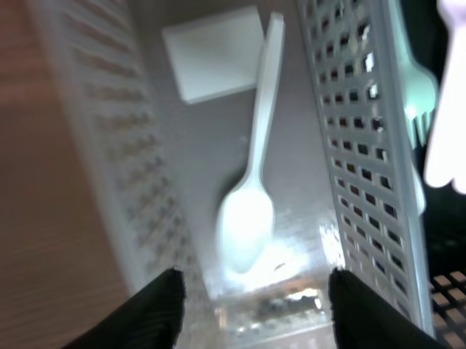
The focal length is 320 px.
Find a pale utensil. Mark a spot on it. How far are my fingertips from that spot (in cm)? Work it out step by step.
Where the fingertips would meet: at (251, 286), depth ≈ 9.5 cm
Pale utensil: at (246, 211), depth ≈ 22.2 cm
Forward = object depth - fingertip depth = 22.2 - 9.5 = 12.7 cm
Right of the fingertips ≈ -0.5 cm
Down from the fingertips ≈ -0.8 cm
Distance = √(forward² + right² + down²) = √(12.7² + (-0.5)² + (-0.8)²) = 12.7 cm
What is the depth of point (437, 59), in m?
0.205
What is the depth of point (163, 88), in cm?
20.3
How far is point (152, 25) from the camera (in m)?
0.195
